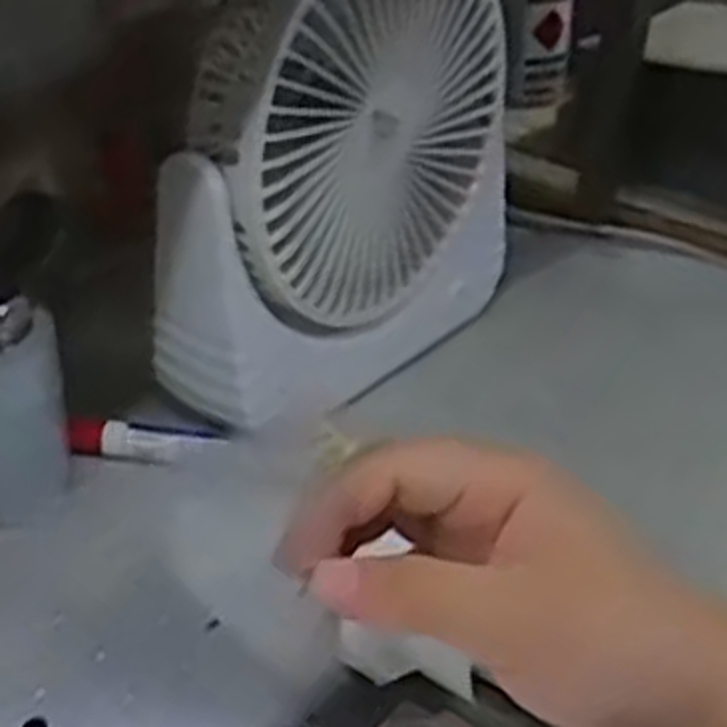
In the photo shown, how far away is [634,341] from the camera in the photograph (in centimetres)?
67.9

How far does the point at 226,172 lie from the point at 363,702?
0.698 ft

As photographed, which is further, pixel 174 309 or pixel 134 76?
pixel 134 76

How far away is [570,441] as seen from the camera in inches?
24.67

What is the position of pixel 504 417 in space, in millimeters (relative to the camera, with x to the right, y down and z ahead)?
(67, 27, 640)

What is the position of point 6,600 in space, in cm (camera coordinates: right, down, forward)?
(-12.7, 8.4, 45.0)

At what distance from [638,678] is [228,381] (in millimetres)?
263

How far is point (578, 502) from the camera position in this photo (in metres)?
0.373

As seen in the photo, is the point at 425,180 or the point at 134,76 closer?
the point at 425,180

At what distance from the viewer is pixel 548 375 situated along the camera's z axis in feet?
2.163

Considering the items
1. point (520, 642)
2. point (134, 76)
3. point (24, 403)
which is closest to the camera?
point (520, 642)

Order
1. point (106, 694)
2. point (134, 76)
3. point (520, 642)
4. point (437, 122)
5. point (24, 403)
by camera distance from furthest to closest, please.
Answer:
point (134, 76), point (437, 122), point (24, 403), point (106, 694), point (520, 642)

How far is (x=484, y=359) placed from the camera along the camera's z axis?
2.182 ft

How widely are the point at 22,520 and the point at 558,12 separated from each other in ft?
1.929

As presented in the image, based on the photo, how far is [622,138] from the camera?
2.744 ft

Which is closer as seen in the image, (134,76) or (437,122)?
(437,122)

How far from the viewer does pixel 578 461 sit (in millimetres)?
621

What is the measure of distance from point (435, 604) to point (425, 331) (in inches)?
12.24

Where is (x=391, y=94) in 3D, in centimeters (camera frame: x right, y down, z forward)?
(1.1, -11.2, 56.8)

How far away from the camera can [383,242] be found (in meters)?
0.598

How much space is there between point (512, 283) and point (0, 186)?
1.034ft

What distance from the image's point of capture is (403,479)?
14.60 inches

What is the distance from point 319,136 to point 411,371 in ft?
0.462
